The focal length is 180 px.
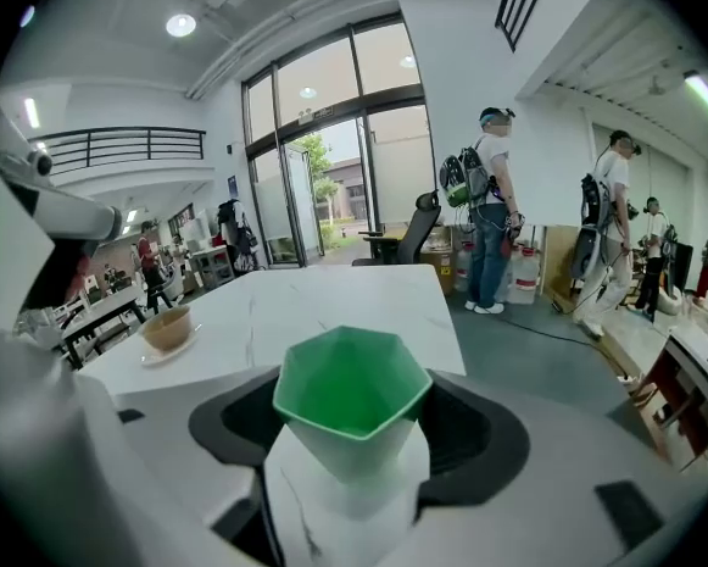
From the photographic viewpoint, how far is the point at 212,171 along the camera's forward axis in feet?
10.452

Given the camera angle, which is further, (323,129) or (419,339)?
(323,129)

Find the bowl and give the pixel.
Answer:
(167, 327)

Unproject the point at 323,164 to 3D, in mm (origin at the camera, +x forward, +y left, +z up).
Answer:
(3140, 588, 2292)

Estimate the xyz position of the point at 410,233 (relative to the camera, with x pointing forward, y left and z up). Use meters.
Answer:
(1.663, -0.529, 0.472)

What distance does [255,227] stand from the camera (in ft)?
11.797

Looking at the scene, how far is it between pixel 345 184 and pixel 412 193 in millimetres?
1352

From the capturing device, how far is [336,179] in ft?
10.501

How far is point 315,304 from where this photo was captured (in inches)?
14.75

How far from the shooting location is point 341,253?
407.4 centimetres

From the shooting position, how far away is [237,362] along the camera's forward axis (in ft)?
0.734

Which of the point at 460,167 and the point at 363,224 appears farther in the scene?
the point at 363,224

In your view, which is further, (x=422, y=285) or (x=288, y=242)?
(x=288, y=242)

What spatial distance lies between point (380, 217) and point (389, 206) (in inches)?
8.55

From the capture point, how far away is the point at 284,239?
375.7cm

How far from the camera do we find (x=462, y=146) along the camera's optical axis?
1.823m

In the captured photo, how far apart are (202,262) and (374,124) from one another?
151.98 inches

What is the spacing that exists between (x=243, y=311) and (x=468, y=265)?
2.068 m

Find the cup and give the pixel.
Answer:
[349,393]
